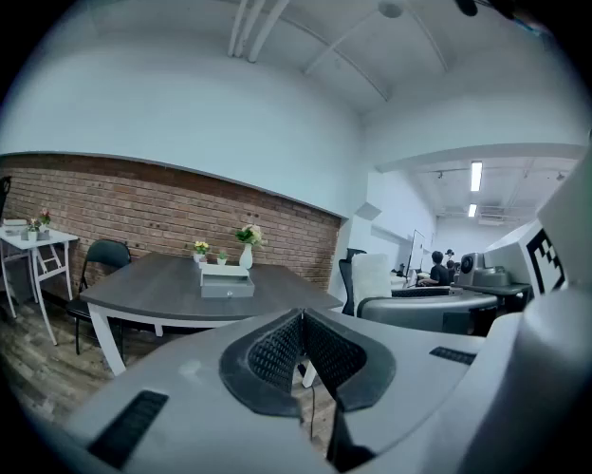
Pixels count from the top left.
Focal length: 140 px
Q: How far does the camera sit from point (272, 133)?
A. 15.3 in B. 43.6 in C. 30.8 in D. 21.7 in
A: B.
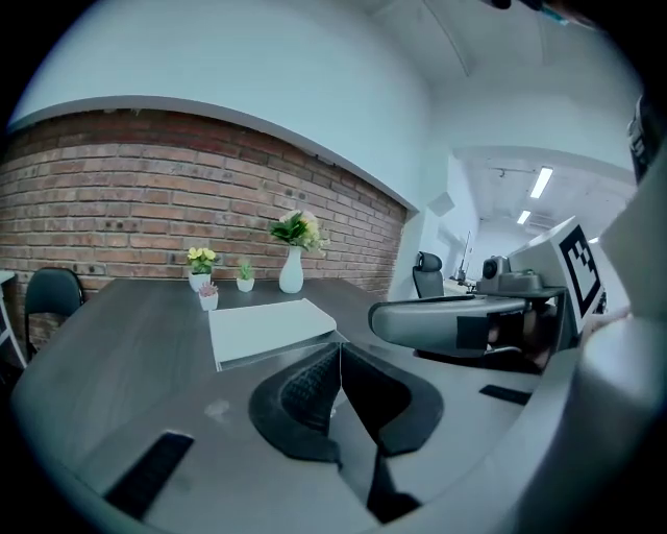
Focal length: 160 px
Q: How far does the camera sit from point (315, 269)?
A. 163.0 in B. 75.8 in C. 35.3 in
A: C.
